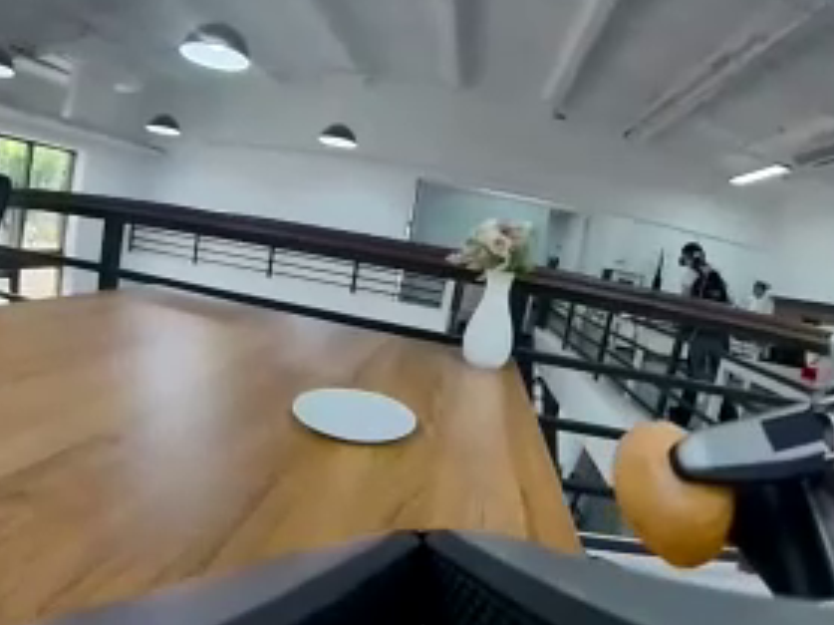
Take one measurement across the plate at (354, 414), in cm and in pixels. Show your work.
Actual size: about 15.5 cm
Edges: (291, 409), (416, 423)
Size in the image = sqrt((416 - 291)^2 + (423 - 409)^2) = 126 px
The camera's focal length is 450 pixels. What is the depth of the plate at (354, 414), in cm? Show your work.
Depth = focal length * actual size / size in the image = 450 * 15.5 / 126 = 55.4 cm
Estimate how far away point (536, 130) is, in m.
5.317
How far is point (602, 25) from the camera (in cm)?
348.8
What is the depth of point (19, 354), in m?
0.506
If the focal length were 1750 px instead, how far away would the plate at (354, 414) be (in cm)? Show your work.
Depth = focal length * actual size / size in the image = 1750 * 15.5 / 126 = 215.3 cm
